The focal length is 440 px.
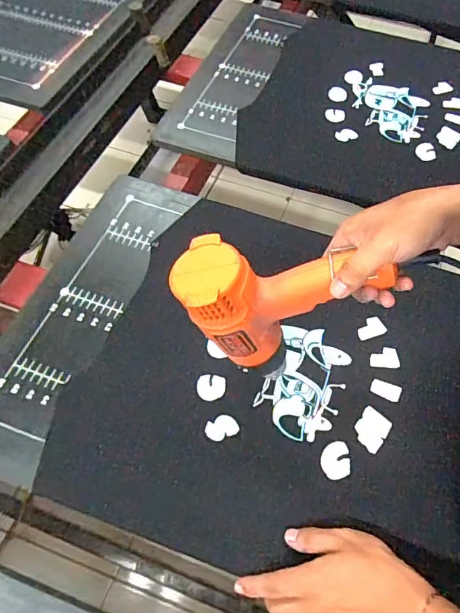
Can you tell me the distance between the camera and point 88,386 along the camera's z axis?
1.988 feet

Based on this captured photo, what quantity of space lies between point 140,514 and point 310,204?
45.6cm

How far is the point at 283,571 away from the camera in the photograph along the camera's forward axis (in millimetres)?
469

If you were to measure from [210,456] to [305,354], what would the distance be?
154 mm

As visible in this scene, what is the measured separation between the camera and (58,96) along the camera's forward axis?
826mm

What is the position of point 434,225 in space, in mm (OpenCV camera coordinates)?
(164, -65, 320)

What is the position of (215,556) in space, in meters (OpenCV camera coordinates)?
(-0.003, 0.242, 0.505)

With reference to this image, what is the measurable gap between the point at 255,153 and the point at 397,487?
0.52 metres

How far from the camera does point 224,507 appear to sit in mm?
521

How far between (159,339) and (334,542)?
1.008 ft

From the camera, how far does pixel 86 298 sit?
2.133 feet

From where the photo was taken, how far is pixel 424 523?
45.9 cm

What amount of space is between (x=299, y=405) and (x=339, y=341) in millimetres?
92

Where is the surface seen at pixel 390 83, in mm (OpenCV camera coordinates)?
(294, -411, 717)

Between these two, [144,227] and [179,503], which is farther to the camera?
[144,227]

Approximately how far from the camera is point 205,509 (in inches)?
20.64

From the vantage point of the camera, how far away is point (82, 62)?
0.83 metres

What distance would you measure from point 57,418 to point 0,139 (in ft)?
1.58

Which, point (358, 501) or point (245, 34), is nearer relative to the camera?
point (358, 501)

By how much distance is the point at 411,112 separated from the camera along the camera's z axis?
26.88 inches

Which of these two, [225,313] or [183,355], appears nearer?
[225,313]

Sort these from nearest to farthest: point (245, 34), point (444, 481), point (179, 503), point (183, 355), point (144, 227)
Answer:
point (444, 481) < point (179, 503) < point (183, 355) < point (144, 227) < point (245, 34)

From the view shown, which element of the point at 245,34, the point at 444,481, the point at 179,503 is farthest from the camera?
the point at 245,34
